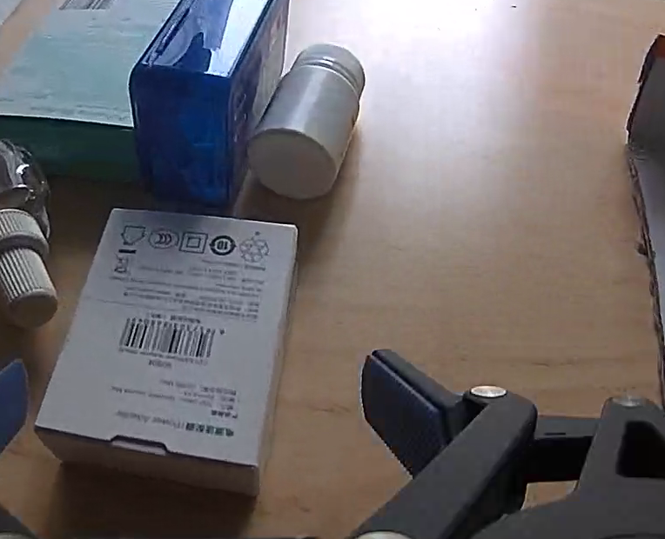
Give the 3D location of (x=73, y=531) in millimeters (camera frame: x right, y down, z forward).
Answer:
(-68, 75, 160)

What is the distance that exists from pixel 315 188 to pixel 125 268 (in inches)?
2.96

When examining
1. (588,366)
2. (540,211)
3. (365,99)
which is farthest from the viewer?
(365,99)

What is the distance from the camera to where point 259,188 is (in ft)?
0.778

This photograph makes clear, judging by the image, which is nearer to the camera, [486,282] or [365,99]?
[486,282]

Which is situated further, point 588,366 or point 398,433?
point 588,366

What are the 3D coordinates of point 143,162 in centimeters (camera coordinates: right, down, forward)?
(-6.4, -3.7, 21.4)

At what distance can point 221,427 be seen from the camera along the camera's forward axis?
15.5cm

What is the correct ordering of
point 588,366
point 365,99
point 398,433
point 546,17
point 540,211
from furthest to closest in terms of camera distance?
1. point 546,17
2. point 365,99
3. point 540,211
4. point 588,366
5. point 398,433

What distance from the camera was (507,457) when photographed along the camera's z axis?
3.24 inches

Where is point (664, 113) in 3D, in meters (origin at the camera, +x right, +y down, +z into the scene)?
(0.142, -0.060, 0.241)

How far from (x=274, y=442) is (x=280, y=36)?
6.05 inches

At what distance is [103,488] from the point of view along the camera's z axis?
16.9 cm

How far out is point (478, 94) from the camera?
0.897 ft

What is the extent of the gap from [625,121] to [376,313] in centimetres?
15.5

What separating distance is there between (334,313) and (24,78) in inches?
5.87

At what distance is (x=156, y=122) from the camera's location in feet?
0.647

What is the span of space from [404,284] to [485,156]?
7.1 centimetres

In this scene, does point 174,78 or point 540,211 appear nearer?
point 174,78

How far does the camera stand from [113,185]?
0.770 ft

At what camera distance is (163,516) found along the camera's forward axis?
0.166m

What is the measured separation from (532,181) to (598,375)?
0.272 ft

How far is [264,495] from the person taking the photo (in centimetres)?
17.2
